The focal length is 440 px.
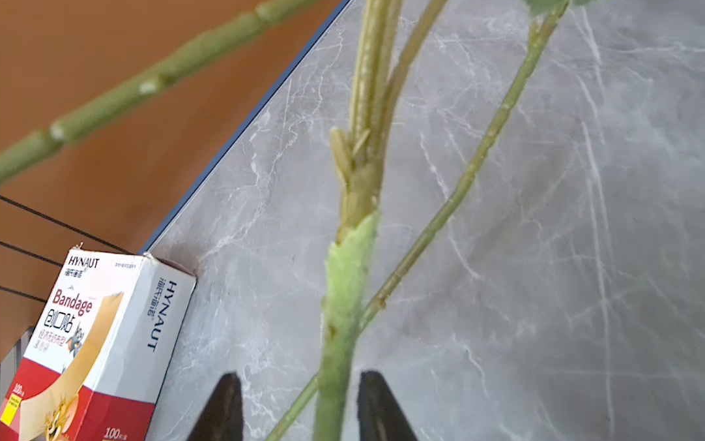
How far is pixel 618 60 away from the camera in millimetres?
217

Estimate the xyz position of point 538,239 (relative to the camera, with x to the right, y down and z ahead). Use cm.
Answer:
(8.0, 0.6, 20.8)

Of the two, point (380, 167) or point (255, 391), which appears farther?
point (255, 391)

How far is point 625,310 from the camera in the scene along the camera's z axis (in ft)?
0.608

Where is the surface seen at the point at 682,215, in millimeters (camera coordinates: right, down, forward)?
(124, -4, 186)

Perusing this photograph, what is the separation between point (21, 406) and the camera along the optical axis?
28.3 cm

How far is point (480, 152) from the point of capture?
230mm

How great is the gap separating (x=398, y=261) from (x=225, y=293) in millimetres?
121

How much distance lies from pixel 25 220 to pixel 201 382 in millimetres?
214

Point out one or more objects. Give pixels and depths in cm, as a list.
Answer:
- bandage box [88, 387]: 25.6 cm
- green stem [338, 339]: 8.6 cm

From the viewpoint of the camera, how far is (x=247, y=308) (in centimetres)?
27.6

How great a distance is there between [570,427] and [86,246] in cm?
38.5

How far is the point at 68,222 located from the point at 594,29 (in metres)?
0.409

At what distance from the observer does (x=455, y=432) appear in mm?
199

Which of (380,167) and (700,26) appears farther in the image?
(700,26)

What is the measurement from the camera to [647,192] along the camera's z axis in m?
0.194

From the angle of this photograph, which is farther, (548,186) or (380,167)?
(548,186)

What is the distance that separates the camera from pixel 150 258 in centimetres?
27.5
